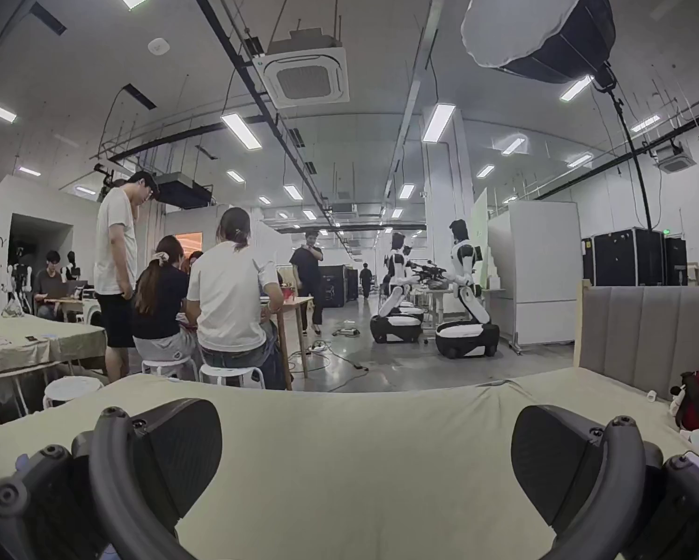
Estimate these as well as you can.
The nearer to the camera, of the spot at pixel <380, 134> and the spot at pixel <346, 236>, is the spot at pixel <380, 134>.
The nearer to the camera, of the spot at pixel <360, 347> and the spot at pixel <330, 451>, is the spot at pixel <330, 451>.
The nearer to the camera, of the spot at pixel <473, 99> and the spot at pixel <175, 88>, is the spot at pixel <175, 88>.
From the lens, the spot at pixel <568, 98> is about 11.9 feet away.
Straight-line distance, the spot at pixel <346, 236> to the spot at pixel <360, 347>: 16.6 feet.
